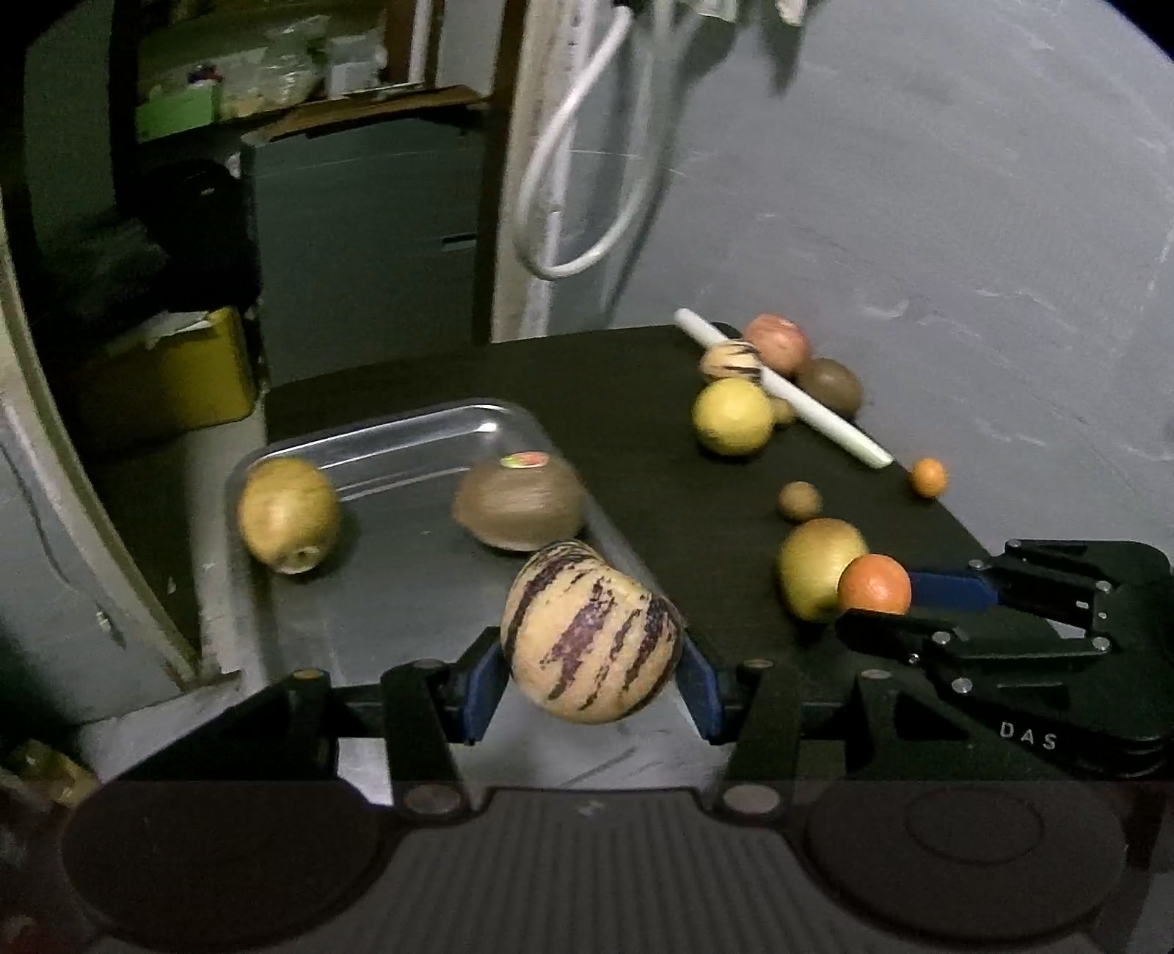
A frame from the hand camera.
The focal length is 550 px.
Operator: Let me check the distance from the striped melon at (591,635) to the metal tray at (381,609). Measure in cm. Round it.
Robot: 17 centimeters.
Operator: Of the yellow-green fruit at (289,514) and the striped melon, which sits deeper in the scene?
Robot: The yellow-green fruit.
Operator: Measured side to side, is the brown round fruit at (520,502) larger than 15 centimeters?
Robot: No.
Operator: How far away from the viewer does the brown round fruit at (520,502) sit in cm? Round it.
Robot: 27 centimeters.
